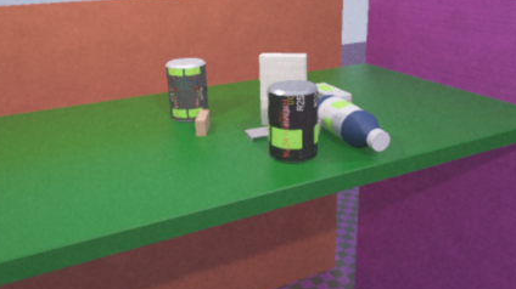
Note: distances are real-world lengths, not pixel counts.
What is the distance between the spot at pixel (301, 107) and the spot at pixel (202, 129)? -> 8.5 inches
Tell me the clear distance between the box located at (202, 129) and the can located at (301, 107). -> 5.3 inches
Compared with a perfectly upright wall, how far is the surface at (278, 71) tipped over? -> 0 degrees
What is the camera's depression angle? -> 22 degrees
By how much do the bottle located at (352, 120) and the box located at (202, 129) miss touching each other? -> 7.4 inches
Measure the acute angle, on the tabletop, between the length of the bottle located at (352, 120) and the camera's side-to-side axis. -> 70 degrees
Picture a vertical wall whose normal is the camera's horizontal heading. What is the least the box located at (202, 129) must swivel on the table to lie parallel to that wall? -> 89 degrees
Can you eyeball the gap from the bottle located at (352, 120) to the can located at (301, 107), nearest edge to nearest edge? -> 1.7 inches
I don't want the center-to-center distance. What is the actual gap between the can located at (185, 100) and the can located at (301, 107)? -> 7.8 inches
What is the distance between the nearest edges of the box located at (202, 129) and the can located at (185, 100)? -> 0.6 inches
